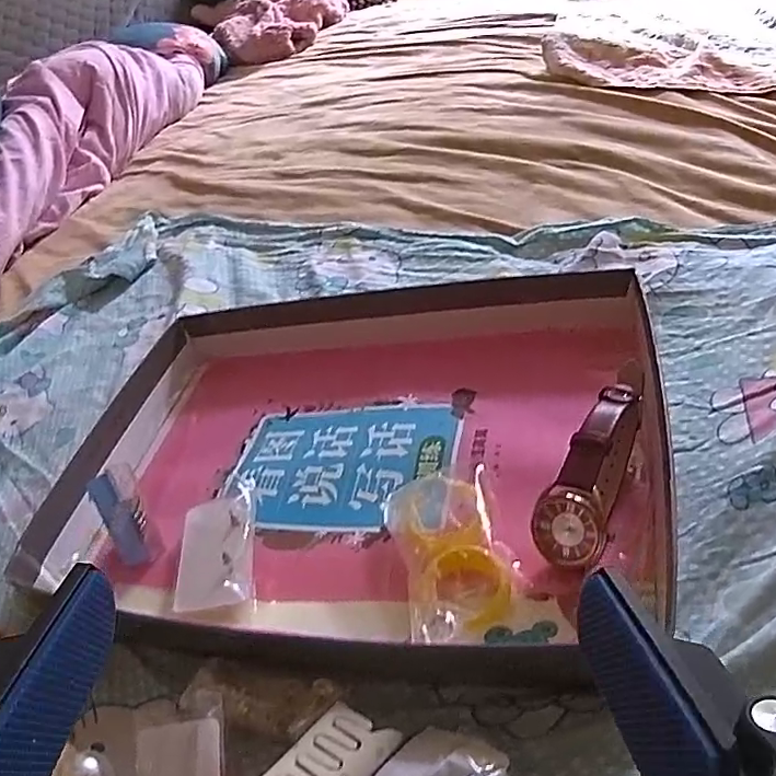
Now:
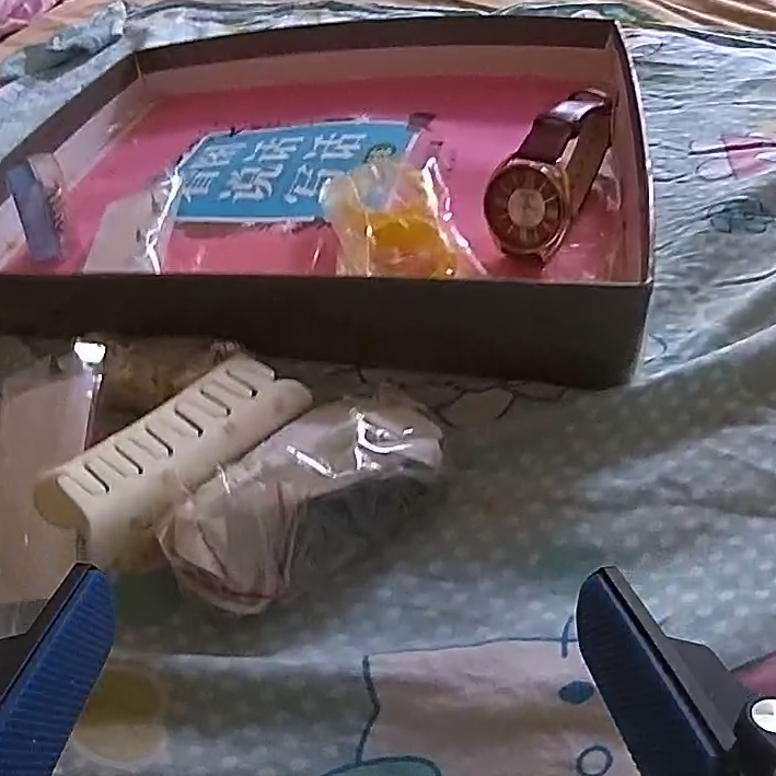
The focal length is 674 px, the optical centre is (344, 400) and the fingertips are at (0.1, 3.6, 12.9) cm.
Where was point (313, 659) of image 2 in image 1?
out of view
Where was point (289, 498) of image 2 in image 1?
out of view
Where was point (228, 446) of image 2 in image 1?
out of view
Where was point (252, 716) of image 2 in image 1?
out of view
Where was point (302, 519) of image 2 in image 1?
out of view
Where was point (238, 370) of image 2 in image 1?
[341, 721]
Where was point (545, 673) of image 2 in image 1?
out of view
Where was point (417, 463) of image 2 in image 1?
out of view
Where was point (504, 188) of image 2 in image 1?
[547, 513]
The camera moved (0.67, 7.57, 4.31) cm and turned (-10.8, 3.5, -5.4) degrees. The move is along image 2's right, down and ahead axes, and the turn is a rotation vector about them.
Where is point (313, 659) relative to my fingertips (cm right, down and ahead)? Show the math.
Match in image 1: out of view, so can't triangulate
Depth by eye ≈ 14.3 cm
Right of the camera ≈ -0.7 cm
Down from the camera ≈ 5.8 cm
Offset = (right, down, depth) − fingertips = (-0.7, 5.8, 14.3) − (0.1, 3.6, 12.9) = (-0.8, 2.2, 1.4) cm
Between the fingers? no
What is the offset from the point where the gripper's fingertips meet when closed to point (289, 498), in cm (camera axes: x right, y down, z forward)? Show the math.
Match in image 1: out of view, so can't triangulate
Depth by eye ≈ 15.5 cm
Right of the camera = (x − centre x) × depth / focal length = (289 − 344) × 15.5 / 674 = -1.3 cm
Down from the camera = (y − centre y) × depth / focal length = (498 − 400) × 15.5 / 674 = 2.3 cm
Offset = (right, down, depth) − fingertips = (-1.3, 2.3, 15.5) − (0.1, 3.6, 12.9) = (-1.4, -1.3, 2.6) cm
Between the fingers? no
